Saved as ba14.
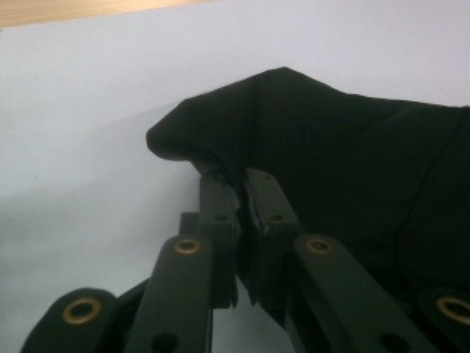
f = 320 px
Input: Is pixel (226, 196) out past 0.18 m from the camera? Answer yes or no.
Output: no
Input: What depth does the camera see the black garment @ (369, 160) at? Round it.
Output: 0.18 m
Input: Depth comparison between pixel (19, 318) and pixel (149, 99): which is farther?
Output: pixel (149, 99)
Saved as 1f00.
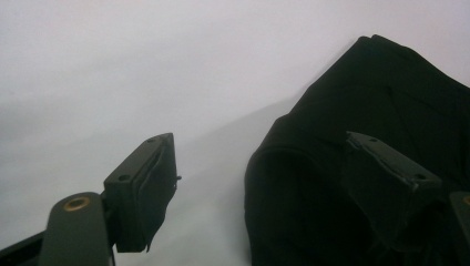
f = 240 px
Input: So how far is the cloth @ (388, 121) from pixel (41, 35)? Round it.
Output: 0.26 m
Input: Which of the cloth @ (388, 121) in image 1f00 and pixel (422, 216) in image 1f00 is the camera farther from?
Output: the cloth @ (388, 121) in image 1f00
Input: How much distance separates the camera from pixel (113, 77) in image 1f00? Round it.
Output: 0.16 m
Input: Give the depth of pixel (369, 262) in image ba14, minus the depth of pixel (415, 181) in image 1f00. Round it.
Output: 0.08 m
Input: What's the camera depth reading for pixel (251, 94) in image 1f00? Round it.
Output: 0.18 m
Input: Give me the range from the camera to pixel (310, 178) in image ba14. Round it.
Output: 0.17 m
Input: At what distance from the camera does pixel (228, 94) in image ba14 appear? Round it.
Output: 0.17 m
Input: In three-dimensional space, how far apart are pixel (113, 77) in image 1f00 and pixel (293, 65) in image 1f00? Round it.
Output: 0.13 m
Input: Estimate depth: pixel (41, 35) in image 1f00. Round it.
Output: 0.16 m
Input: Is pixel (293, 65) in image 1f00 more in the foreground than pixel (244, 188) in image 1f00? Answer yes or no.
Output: no
